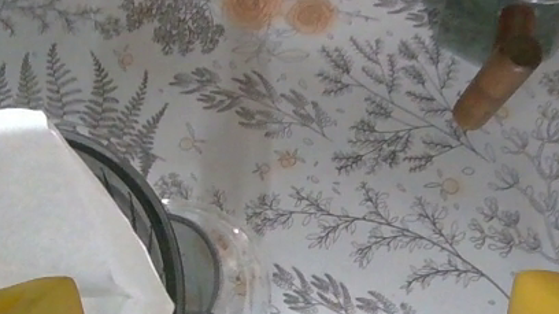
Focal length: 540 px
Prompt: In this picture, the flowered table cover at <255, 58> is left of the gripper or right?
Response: left

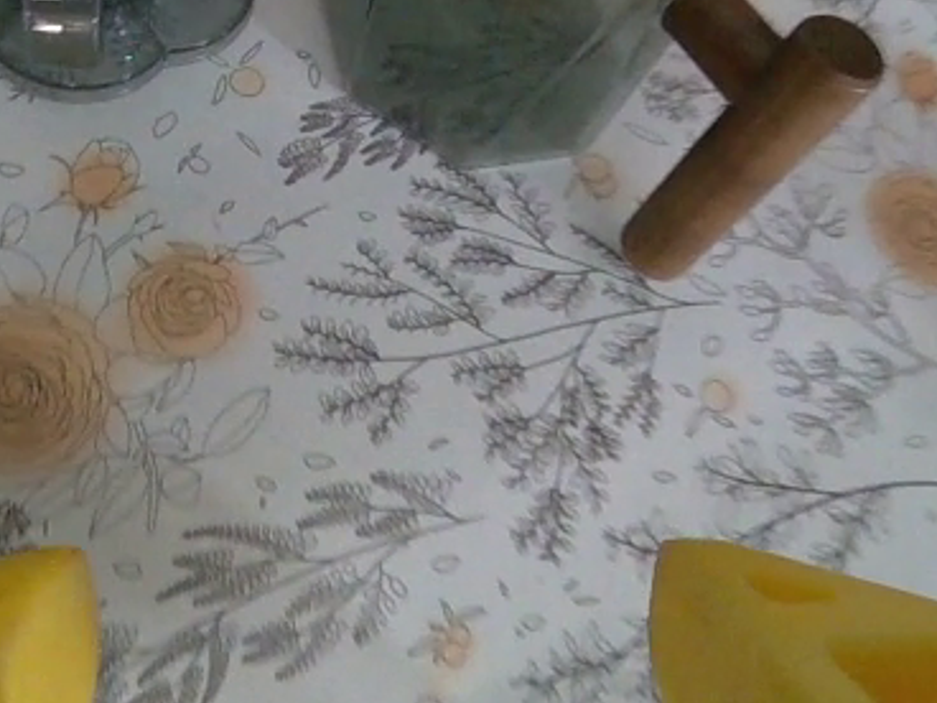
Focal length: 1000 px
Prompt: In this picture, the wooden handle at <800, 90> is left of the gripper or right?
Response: right

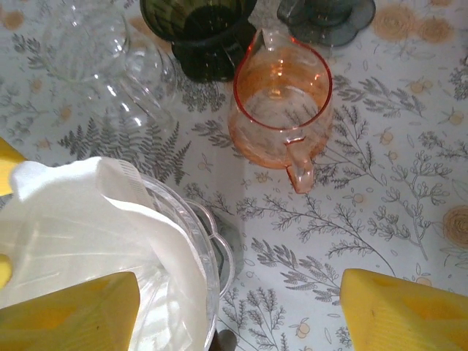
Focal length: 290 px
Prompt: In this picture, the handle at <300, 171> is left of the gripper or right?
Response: right

